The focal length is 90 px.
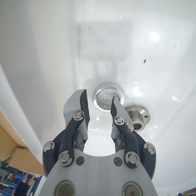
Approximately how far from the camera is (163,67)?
11.3 cm

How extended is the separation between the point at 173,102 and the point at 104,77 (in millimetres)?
123

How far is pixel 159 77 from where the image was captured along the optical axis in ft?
0.398

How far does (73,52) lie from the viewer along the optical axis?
0.386ft

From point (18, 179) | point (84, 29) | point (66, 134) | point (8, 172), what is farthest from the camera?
point (18, 179)

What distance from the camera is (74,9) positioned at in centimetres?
9.2

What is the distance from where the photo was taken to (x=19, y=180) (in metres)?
3.530

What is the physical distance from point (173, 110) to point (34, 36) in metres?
0.242

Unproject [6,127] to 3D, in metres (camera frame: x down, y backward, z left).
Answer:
(0.091, -0.254, 0.281)

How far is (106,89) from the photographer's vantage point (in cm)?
13.1

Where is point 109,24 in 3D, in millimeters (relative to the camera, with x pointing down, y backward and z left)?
(-82, -97, -12)

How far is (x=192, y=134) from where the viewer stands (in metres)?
0.181

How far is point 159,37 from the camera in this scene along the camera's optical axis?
3.81 inches

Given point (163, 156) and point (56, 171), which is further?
point (163, 156)

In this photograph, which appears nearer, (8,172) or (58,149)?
(58,149)

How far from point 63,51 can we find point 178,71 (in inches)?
6.22

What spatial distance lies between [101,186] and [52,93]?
15.2 cm

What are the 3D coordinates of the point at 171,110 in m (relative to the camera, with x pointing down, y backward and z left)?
(0.021, -0.149, -0.129)

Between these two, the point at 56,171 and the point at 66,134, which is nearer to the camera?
the point at 56,171

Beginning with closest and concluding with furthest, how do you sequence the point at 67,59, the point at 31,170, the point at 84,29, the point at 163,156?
the point at 84,29, the point at 67,59, the point at 163,156, the point at 31,170

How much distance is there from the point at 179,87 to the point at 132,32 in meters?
0.106

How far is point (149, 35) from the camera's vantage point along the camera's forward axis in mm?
97

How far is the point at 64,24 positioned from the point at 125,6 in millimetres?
70
